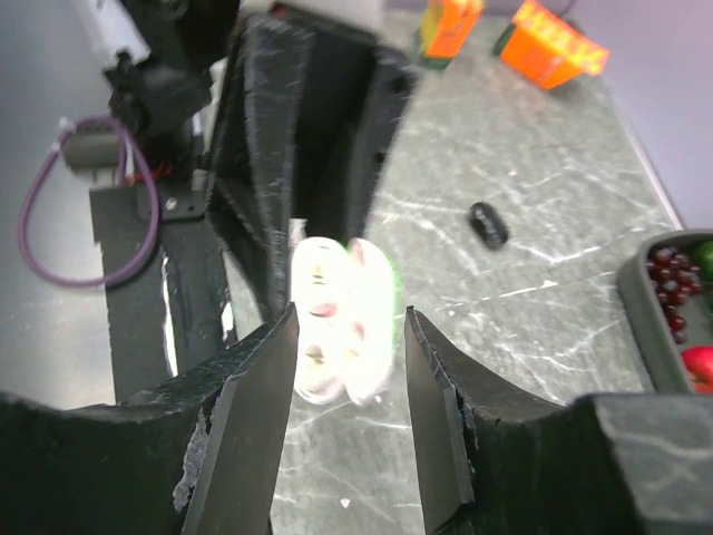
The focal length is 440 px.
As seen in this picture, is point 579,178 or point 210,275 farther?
point 579,178

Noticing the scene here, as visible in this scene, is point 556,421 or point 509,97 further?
point 509,97

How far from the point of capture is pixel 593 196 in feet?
2.276

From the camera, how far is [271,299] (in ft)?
0.595

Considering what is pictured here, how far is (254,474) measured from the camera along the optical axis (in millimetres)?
89

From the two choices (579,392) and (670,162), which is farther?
(670,162)

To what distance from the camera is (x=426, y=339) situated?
11.2cm

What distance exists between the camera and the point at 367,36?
18.6cm

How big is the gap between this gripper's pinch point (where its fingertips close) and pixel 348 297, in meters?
0.030

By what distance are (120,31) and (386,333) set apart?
1.175ft

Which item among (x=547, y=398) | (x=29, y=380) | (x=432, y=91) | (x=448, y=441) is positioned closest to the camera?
(x=448, y=441)

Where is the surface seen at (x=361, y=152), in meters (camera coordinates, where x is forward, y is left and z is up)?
(0.191, 0.001, 0.049)

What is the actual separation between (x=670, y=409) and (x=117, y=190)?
0.543 metres

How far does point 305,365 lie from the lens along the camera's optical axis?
0.571 ft

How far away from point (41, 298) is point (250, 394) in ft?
1.452

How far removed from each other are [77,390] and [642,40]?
98.2 centimetres

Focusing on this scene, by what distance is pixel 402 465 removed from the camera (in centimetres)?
46.1

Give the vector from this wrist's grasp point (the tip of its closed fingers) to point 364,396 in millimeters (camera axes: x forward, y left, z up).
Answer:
(19, -5, -32)

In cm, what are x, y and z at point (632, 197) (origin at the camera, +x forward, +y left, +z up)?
(71.9, -44.3, 11.1)

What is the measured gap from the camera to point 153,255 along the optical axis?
0.465 metres

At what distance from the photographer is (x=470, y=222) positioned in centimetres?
60.2

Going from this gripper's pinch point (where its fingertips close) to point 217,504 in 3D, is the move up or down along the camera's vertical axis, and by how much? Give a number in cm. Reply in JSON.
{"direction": "down", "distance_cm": 2.0}

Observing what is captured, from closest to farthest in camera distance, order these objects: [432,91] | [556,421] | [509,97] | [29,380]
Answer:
[556,421] → [29,380] → [432,91] → [509,97]

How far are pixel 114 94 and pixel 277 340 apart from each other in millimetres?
390

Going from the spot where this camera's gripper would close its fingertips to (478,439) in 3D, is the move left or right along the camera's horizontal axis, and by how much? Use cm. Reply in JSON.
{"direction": "right", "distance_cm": 1.7}

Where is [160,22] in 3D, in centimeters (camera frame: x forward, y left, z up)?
(26.2, 12.3, 14.6)

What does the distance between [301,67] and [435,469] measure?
0.486 ft
